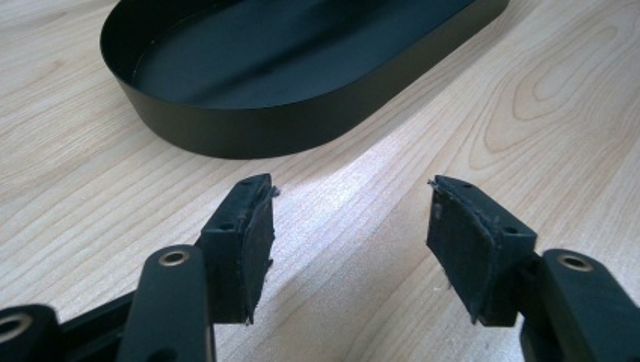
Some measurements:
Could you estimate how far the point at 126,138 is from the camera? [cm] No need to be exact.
~16 centimeters
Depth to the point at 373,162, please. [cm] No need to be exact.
~15 centimeters
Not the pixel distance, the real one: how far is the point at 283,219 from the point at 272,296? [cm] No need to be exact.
~3 centimeters
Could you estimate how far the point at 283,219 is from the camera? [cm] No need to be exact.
~13 centimeters
